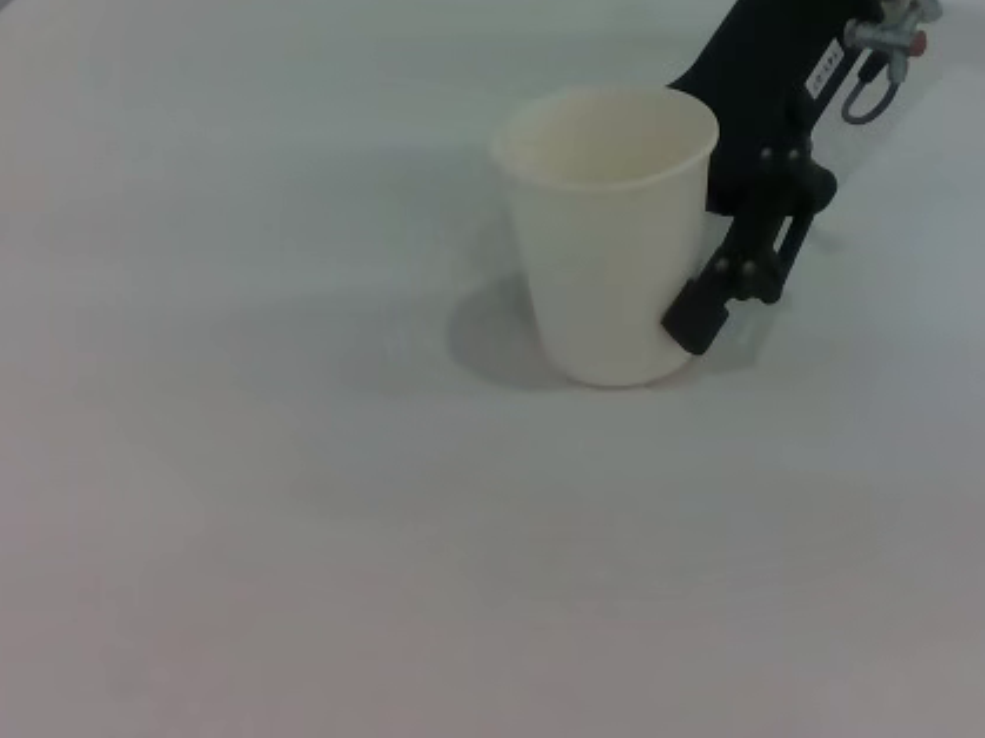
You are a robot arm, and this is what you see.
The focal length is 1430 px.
narrower than 1 inch, the cup located at (600,231)? (yes/no) no
Tell me how long the cup located at (600,231) is, end to end. Round it. 4 inches
How far is the cup located at (600,231) from where the picture was taken? Round it. 17 inches
